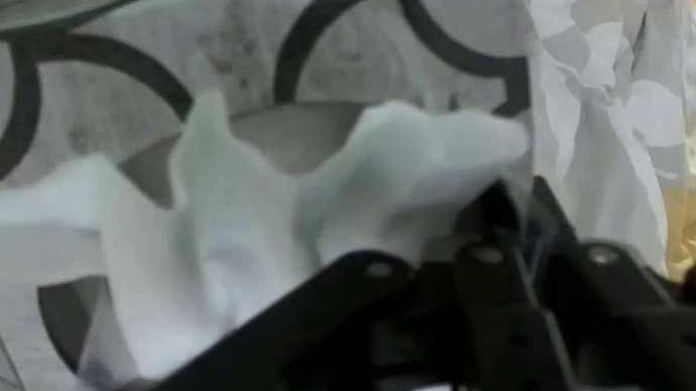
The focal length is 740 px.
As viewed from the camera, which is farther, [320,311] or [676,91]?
[676,91]

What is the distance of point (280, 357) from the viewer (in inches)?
3.99

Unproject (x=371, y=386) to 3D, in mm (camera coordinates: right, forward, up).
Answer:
(4, 126, -32)

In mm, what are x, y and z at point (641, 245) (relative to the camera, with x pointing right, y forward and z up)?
(297, 746, -50)

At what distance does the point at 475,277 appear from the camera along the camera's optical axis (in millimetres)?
122

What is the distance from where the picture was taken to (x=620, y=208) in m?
0.749

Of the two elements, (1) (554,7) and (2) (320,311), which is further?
(1) (554,7)

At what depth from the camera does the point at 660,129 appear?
34.03 inches

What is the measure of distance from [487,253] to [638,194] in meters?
0.686

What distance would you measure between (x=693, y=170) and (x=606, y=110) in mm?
229

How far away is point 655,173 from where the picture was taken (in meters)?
0.834

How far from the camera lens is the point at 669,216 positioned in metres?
0.839

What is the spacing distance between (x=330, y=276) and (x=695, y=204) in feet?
2.937

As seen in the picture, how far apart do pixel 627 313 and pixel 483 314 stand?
0.068 feet

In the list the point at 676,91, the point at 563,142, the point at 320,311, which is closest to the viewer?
the point at 320,311

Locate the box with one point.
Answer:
(242, 54)

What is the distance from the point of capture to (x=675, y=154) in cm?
86.9

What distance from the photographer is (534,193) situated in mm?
151
